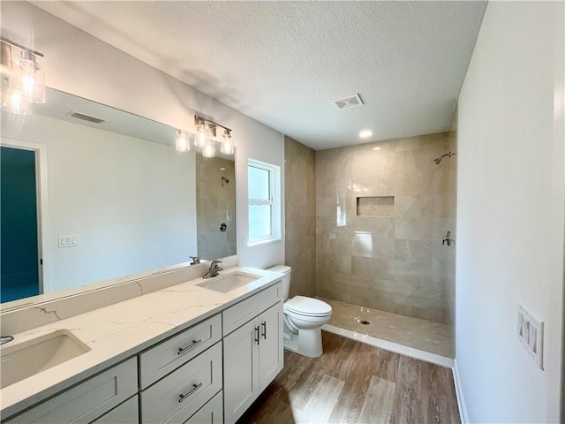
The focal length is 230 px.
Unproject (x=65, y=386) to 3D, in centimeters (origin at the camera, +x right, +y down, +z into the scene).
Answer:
(-68, 55, 71)

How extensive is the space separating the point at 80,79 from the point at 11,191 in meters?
0.63

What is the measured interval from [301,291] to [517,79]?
2.85m

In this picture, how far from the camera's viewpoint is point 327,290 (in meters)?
3.40

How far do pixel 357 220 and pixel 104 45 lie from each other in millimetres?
2953

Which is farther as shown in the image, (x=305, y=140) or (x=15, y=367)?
(x=305, y=140)

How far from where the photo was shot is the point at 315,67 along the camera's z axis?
1449mm

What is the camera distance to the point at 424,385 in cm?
179

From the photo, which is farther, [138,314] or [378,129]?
[378,129]

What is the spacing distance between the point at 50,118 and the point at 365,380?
2.67m

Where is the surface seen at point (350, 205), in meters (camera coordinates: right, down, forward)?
(0.95, -0.09, 3.21)

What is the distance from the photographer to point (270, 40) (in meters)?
1.22

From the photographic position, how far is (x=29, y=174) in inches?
42.1

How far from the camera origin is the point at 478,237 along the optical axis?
1145 mm

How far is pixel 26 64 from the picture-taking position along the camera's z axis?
3.22 ft

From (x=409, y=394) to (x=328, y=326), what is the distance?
1.03 m

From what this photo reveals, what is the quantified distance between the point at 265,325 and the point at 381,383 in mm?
1083

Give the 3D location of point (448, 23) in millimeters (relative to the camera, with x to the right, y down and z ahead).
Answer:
(801, -912, 1106)

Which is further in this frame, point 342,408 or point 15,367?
point 342,408

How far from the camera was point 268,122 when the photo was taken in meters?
2.37

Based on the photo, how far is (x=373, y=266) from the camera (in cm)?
307

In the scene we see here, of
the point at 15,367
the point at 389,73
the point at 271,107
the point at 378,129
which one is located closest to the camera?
the point at 15,367

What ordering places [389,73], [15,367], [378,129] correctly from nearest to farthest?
[15,367] < [389,73] < [378,129]
